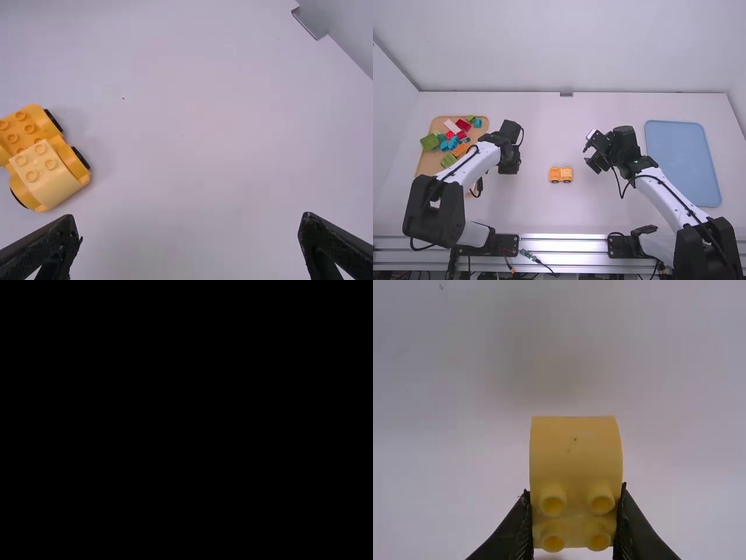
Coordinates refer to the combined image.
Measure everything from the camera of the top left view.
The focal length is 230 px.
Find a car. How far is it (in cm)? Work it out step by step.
Pixel: (35, 142)
Opposite edges: (6, 116), (65, 199)
Span in pixels = √((65 - 6)² + (199 - 116)²) = 102 px
Real span ≈ 9.5 cm
Distance from the camera = focal length × real span / span in pixels = 230 × 9.5 / 102 = 21.4 cm
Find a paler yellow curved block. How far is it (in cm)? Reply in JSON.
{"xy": [49, 175], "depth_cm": 18.6}
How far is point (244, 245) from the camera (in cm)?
23.6
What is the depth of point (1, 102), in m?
0.23
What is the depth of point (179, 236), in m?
0.23
